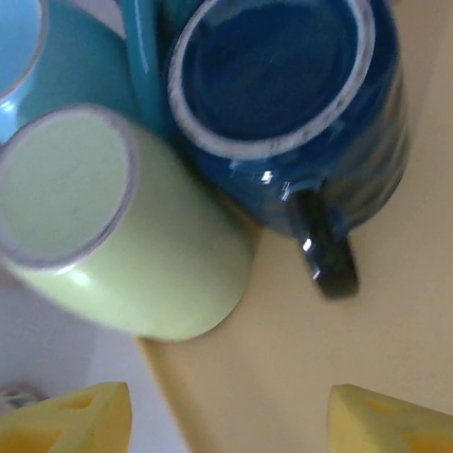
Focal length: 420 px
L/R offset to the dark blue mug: 0.7 inches right.
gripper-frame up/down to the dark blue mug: 2.2 inches up.
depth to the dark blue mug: 5.2 inches.
